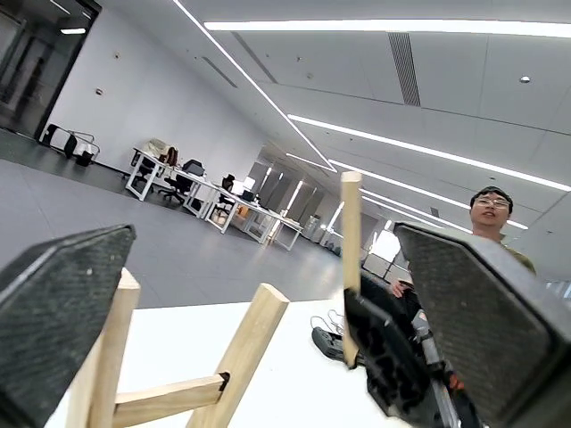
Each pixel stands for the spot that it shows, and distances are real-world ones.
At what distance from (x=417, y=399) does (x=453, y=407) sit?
0.063 feet

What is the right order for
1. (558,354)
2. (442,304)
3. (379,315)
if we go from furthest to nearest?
1. (379,315)
2. (442,304)
3. (558,354)

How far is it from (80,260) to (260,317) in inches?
7.49

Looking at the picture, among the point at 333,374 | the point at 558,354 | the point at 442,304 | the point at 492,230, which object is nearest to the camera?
the point at 558,354

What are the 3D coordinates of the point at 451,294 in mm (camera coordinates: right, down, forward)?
(42, 18, 67)

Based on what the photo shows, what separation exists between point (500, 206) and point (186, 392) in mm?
1372

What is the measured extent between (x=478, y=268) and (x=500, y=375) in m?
0.021

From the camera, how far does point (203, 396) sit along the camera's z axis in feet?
0.707

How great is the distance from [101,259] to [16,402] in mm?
37

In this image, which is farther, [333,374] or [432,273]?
[333,374]

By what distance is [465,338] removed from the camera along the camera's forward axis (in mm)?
63

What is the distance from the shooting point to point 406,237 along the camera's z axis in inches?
3.44

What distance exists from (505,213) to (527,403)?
4.654 feet

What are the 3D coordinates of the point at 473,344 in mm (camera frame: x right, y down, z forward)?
(43, 27, 61)

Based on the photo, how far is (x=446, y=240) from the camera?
0.070 metres

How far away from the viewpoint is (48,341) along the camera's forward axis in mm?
57

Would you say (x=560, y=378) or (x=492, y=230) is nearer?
(x=560, y=378)

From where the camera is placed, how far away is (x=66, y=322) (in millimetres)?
62

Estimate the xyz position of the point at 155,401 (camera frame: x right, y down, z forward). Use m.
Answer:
(-0.087, 0.122, 0.186)

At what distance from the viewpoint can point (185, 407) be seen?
0.667ft

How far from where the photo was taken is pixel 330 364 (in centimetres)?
71.2

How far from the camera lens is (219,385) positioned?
0.747 feet
